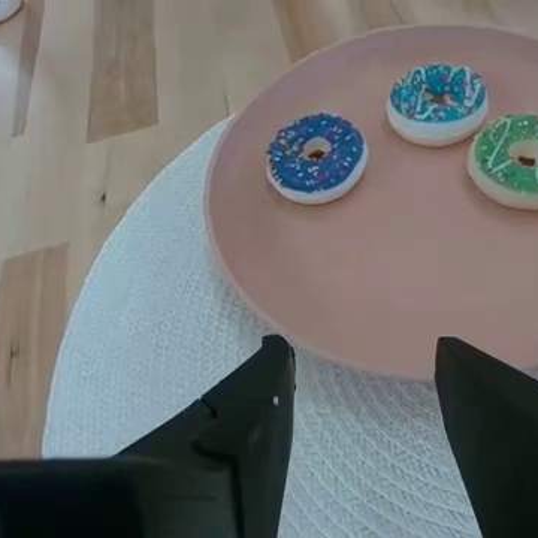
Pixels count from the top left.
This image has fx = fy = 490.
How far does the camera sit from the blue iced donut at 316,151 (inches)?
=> about 9.2 inches
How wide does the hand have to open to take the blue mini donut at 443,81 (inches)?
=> about 1.8 inches
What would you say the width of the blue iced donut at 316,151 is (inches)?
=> about 1.9 inches
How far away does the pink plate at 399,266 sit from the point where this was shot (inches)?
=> about 8.2 inches
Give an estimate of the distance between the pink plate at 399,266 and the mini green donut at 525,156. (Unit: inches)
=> about 3.0 inches
